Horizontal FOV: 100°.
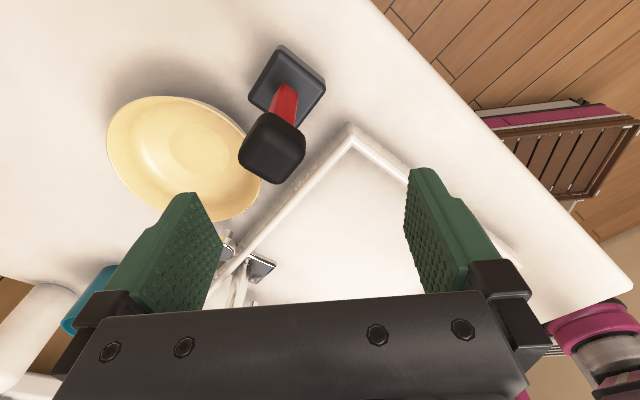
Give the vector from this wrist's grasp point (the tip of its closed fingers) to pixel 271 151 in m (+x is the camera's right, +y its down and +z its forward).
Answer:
(-0.021, -0.033, 0.022)

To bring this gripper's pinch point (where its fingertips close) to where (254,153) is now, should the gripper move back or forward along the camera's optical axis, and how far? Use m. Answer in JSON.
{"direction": "forward", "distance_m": 0.023}

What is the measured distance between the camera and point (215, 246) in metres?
0.136

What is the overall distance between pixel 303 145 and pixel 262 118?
28 millimetres

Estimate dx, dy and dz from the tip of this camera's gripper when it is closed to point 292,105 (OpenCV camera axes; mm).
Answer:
(-15, -80, 82)

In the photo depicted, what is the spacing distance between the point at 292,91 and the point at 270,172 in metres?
0.108

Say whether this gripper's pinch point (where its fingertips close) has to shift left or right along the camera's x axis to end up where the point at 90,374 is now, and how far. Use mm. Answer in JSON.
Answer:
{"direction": "left", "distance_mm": 43}

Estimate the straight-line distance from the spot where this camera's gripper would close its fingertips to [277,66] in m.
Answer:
0.158

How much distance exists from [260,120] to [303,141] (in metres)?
0.028

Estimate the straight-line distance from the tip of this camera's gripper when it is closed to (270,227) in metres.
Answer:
0.225

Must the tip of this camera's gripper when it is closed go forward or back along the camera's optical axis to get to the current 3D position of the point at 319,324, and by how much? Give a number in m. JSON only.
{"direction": "back", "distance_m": 0.070}

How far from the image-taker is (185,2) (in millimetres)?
226

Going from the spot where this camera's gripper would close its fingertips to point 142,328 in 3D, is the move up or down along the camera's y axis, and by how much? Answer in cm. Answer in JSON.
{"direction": "down", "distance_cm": 2.6}

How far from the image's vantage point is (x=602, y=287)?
510mm

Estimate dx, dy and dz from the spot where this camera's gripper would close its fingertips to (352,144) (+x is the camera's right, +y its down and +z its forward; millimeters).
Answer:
(40, -62, 143)

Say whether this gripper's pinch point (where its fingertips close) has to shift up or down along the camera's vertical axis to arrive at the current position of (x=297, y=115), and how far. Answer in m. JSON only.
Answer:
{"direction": "up", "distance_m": 0.086}

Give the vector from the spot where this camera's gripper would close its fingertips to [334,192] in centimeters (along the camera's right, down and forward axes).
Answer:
(2.6, -1.5, 22.5)

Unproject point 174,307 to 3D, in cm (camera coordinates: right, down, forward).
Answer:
(-5.4, 4.0, 9.9)

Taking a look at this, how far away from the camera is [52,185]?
0.342 meters

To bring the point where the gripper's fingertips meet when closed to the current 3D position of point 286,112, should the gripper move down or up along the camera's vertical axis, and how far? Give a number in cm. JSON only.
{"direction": "up", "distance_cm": 6.9}
